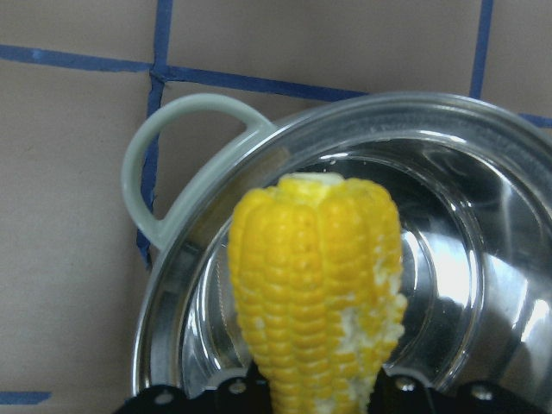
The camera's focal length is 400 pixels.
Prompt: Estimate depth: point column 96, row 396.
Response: 27.4 centimeters.

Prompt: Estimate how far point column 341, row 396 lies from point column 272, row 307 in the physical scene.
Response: 3.8 centimeters.

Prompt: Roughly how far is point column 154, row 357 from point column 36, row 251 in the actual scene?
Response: 14.0 centimeters.

